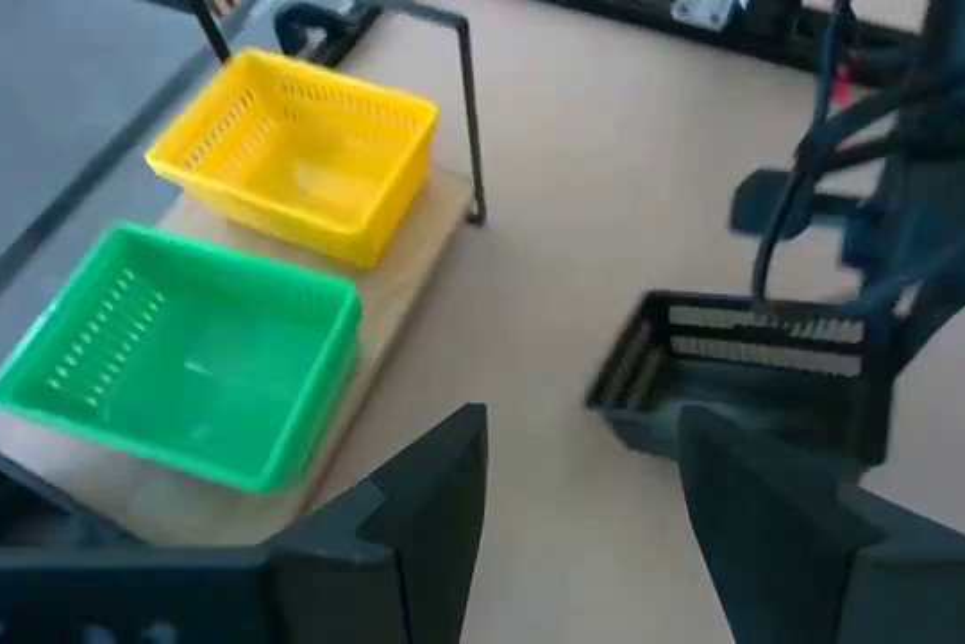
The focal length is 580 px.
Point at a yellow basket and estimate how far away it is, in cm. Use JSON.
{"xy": [299, 144], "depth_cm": 43.4}
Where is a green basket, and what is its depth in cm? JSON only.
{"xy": [183, 358], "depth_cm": 36.0}
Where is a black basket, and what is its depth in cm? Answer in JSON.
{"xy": [796, 376], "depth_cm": 37.1}
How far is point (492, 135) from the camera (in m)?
0.507
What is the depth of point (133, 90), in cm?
161.2
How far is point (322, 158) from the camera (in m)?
0.432
